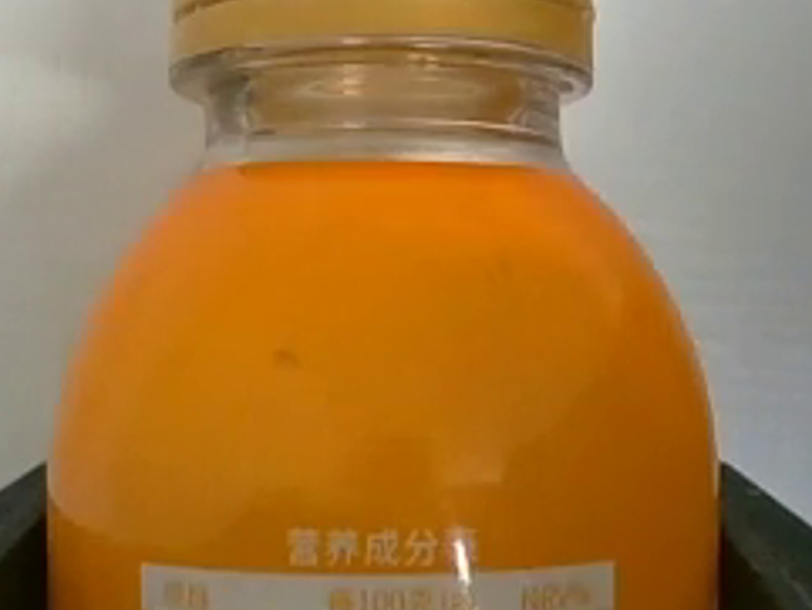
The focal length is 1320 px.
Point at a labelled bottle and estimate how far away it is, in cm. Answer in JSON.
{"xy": [382, 473], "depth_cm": 9.7}
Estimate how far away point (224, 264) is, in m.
0.106
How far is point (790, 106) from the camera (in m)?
0.180
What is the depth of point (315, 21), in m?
0.109
